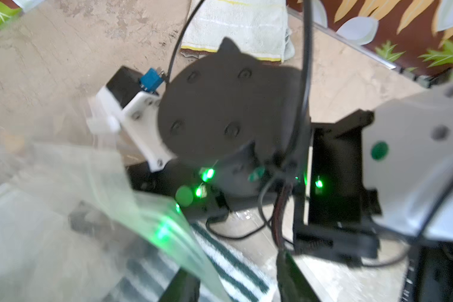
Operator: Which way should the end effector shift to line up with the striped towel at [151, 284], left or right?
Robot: Left.
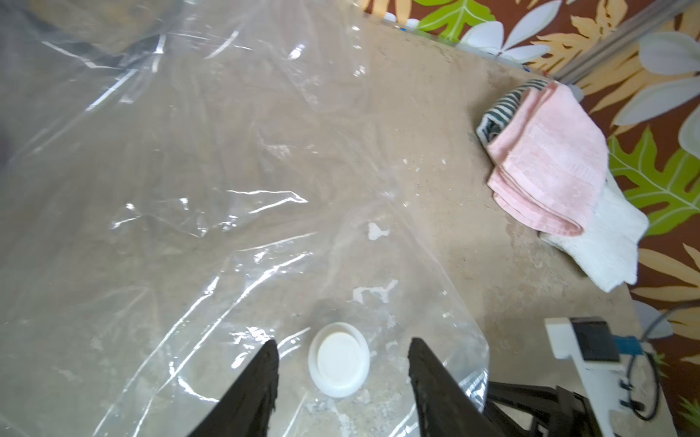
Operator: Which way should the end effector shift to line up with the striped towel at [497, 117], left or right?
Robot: Right.
